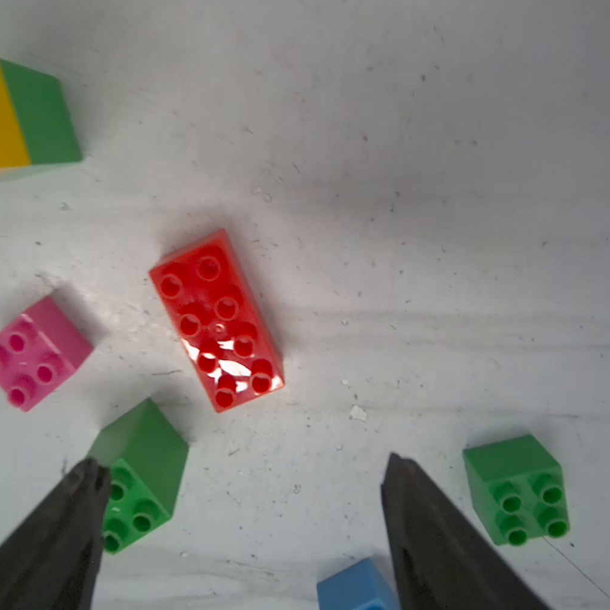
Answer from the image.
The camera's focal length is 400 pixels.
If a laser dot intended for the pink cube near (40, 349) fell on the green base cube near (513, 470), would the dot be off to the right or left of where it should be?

right

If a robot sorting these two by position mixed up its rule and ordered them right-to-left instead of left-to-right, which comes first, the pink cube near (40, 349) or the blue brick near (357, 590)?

the blue brick

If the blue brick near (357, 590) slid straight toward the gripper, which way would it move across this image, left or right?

left

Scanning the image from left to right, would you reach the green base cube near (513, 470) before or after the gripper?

after

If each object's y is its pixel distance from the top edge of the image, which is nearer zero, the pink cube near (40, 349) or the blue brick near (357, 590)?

the pink cube

